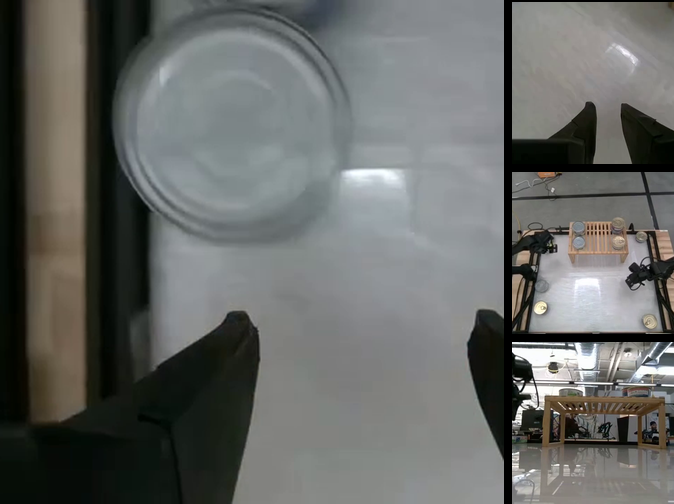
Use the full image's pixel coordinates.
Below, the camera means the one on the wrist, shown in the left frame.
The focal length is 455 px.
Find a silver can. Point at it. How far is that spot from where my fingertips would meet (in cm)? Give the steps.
Where the fingertips would meet: pixel (362, 336), depth ≈ 11.0 cm
Silver can: pixel (234, 119), depth ≈ 19.2 cm
Ahead = object depth - fingertip depth = 19.2 - 11.0 = 8.2 cm
Right of the fingertips ≈ -4.7 cm
Down from the fingertips ≈ -7.7 cm
Straight-line distance = √(ahead² + right² + down²) = √(8.2² + (-4.7)² + (-7.7)²) = 12.2 cm
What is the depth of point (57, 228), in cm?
19.7
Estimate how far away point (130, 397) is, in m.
0.066
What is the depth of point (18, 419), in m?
0.196
